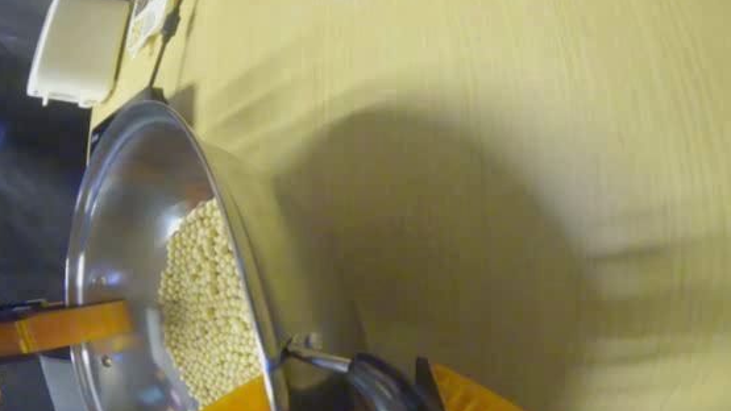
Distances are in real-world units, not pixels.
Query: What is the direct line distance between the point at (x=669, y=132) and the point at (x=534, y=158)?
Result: ~5.7 cm
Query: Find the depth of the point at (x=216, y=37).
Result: ~33.0 cm
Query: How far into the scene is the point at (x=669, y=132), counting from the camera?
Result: ~12.1 cm
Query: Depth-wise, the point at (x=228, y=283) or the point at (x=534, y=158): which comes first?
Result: The point at (x=534, y=158)
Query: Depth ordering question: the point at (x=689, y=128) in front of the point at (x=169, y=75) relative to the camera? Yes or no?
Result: Yes
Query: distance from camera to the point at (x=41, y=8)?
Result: ~42.7 cm
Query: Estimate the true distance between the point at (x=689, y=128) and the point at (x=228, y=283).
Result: ~24.4 cm
